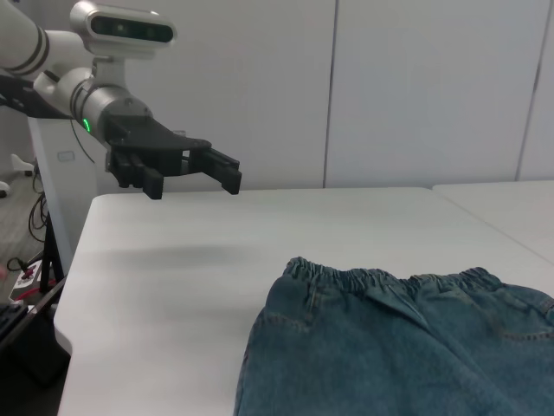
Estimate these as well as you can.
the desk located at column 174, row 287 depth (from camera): 57 centimetres
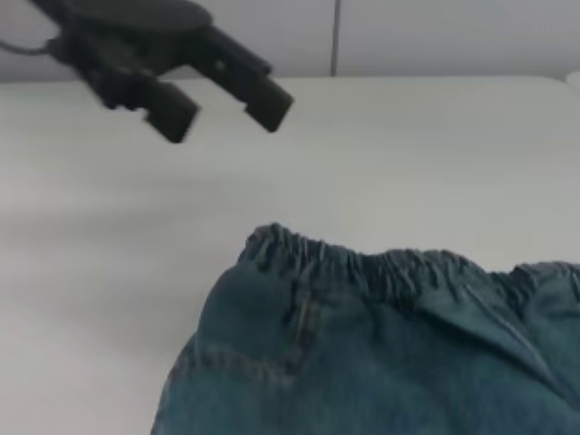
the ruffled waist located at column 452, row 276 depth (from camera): 55 centimetres
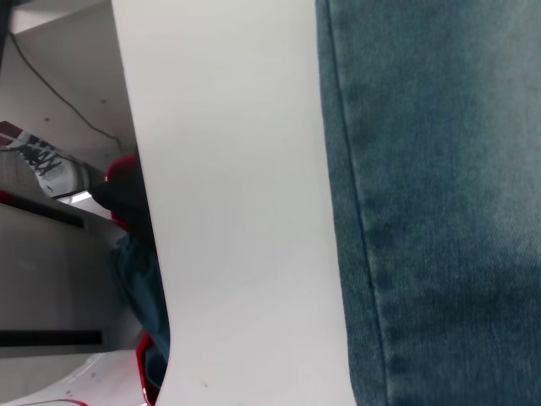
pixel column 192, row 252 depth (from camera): 24 centimetres
